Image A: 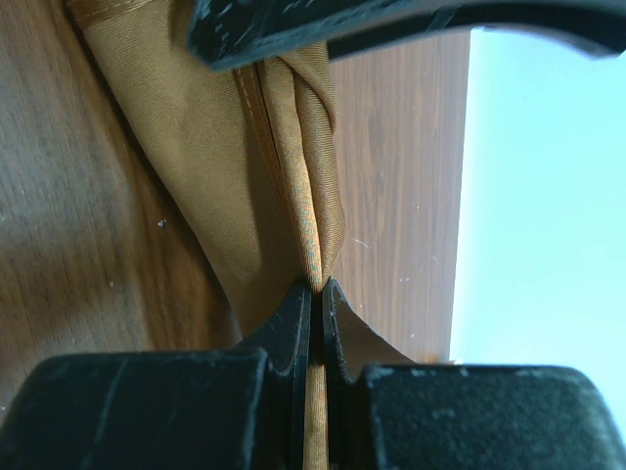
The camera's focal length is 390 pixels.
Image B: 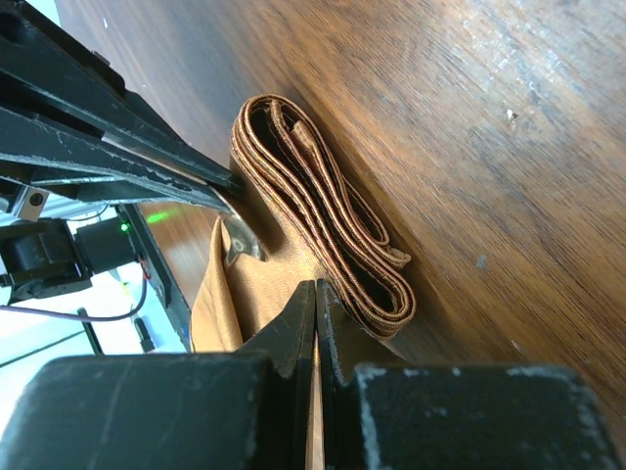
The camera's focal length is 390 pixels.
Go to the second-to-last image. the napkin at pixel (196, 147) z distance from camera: 0.139 metres
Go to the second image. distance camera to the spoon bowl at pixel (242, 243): 0.159 metres
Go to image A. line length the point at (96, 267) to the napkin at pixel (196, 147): 0.056 metres
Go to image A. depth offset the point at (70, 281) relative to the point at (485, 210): -0.506 metres
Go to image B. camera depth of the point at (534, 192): 0.078 metres
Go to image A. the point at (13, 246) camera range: 0.116 metres
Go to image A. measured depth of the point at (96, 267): 0.138 metres
